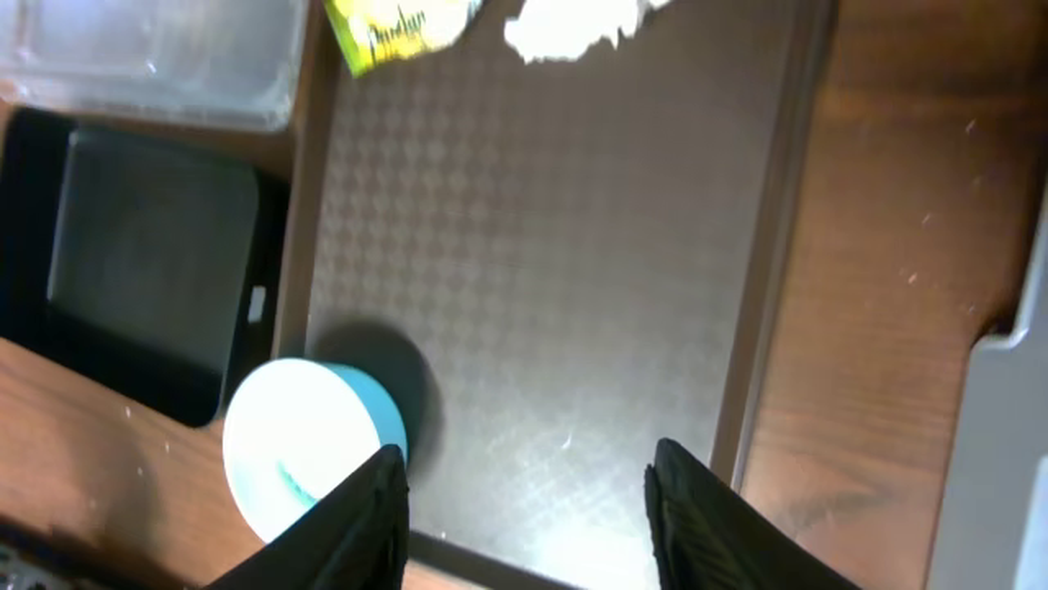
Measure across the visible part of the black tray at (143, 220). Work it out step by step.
Physical size ≈ 20.0 cm
Edges: (105, 383), (162, 141)
Size in the image = √((162 - 105)² + (383 - 141)²) = 249 px
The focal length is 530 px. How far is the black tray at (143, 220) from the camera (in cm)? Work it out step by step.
Depth = focal length × physical size / size in the image = 530 × 20.0 / 249 = 42.6 cm
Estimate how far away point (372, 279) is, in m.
0.348
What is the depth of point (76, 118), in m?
0.423
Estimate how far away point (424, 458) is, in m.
0.337
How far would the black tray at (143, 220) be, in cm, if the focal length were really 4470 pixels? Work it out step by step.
Depth = focal length × physical size / size in the image = 4470 × 20.0 / 249 = 359.0 cm
